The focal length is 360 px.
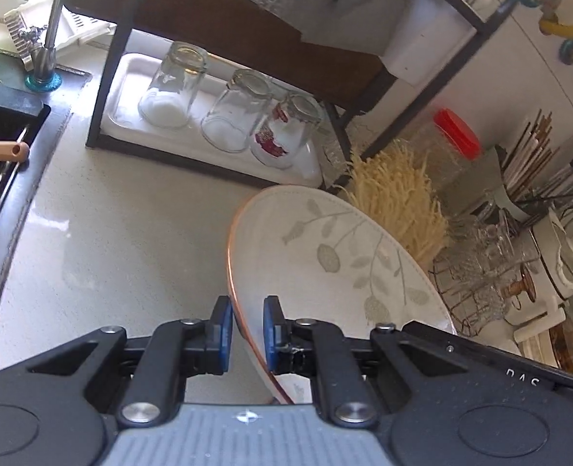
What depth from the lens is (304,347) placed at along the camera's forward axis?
4.07 inches

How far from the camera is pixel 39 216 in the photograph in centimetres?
25.3

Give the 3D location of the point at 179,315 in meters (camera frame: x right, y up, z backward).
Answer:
(-0.087, -0.069, -0.285)

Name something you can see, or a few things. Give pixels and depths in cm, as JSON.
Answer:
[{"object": "white tray", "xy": [124, 109], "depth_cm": 35.9}, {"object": "pale countertop", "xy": [114, 226], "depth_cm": 29.2}, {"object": "leaf-patterned plate", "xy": [339, 255], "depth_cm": 24.6}]

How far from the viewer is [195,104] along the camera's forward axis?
423 millimetres

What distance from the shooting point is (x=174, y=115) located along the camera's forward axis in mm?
389

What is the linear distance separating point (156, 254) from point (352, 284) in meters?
0.170

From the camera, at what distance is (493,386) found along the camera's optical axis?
65 mm

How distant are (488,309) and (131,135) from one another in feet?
1.647

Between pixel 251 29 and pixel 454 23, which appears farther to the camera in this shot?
pixel 251 29

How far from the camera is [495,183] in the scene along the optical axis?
22.37 inches

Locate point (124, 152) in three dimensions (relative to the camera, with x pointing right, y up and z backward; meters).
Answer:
(-0.162, 0.081, -0.333)

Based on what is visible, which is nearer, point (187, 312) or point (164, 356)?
point (164, 356)

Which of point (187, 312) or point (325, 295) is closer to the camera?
point (325, 295)

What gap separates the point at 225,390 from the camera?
10.76 inches

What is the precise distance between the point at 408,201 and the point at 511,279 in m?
0.221

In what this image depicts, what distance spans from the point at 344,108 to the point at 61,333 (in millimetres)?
412

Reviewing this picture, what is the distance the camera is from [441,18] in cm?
26.4
